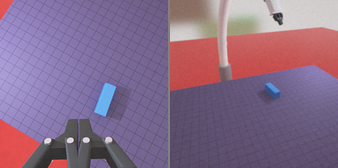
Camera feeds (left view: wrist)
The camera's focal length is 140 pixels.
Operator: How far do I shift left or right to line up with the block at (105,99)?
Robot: 7.8 cm right
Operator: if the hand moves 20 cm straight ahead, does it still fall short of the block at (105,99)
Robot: yep
